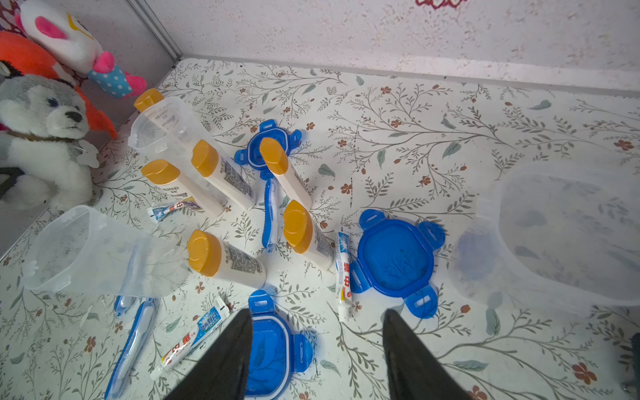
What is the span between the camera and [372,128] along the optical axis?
37.1 cm

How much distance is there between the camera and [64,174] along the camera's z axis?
41.0 centimetres

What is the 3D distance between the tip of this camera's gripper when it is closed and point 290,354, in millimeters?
199

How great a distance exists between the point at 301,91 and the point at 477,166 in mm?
336

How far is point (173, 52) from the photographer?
69.2cm

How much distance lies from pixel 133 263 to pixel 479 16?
564 mm

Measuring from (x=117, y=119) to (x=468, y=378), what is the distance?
830mm

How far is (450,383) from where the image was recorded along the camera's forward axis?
60 mm

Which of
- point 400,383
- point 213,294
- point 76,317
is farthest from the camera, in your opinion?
point 76,317

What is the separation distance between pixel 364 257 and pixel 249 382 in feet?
0.618

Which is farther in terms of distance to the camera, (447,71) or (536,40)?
(447,71)

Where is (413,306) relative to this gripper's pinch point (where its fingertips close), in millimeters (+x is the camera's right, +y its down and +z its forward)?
(105, 62, 151)

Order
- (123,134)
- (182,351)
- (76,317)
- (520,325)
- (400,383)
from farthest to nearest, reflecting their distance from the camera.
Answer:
(123,134), (76,317), (182,351), (520,325), (400,383)

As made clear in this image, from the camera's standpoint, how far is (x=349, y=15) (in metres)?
0.407

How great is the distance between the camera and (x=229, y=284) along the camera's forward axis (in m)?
0.313

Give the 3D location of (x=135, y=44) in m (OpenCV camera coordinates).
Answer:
(-0.510, -0.395, 0.625)

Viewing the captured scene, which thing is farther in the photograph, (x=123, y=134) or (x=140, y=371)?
(x=123, y=134)

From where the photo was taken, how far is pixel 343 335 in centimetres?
25.4

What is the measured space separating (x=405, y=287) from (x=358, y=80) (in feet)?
1.150

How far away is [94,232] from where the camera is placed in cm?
22.3

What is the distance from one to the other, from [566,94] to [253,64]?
0.583 m

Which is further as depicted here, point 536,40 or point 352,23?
point 352,23

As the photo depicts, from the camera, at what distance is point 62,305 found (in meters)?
0.368

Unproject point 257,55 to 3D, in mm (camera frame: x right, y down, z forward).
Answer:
(-154, -338, 577)

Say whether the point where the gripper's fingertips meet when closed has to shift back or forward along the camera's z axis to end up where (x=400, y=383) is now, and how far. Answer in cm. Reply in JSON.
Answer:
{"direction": "back", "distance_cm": 1.7}

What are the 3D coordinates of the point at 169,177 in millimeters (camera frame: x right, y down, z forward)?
(-184, -21, 278)

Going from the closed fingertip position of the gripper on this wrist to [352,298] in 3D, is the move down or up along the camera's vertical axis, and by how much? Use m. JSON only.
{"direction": "down", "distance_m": 0.064}
